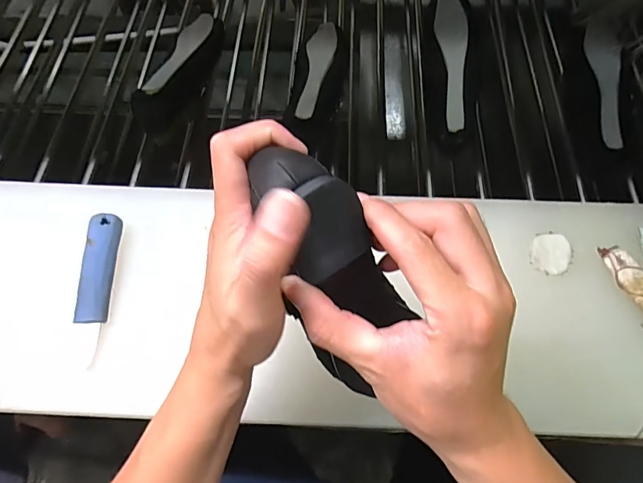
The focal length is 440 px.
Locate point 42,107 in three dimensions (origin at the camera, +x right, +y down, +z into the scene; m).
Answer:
(-0.590, -0.283, 0.923)

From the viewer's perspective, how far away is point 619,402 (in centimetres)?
38.9

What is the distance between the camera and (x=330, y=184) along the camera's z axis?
0.731 ft

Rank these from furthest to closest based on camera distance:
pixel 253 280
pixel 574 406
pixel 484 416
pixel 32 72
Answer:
pixel 32 72 > pixel 574 406 > pixel 484 416 > pixel 253 280

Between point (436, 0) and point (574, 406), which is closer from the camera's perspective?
point (574, 406)

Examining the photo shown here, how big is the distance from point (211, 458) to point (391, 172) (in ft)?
2.112

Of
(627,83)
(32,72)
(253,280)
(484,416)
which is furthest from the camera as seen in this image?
(32,72)

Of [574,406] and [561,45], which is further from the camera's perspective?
[561,45]

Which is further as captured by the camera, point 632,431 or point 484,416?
point 632,431

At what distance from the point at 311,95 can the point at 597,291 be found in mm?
391

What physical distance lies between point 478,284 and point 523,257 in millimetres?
265

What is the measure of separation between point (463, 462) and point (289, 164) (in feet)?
0.615

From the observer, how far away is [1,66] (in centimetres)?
90.7

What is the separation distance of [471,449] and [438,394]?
4.6 cm

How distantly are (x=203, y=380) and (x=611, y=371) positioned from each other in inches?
14.38

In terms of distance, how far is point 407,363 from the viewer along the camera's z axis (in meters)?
0.229

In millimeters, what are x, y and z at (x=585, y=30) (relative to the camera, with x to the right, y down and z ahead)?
(355, -284, 587)

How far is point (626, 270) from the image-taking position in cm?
43.2

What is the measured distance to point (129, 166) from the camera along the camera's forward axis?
57.4 centimetres

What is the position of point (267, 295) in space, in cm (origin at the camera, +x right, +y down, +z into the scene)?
(-2.7, 2.7, 21.5)

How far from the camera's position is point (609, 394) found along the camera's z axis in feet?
1.301

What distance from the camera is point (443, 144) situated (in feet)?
1.906

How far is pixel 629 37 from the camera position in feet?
1.814
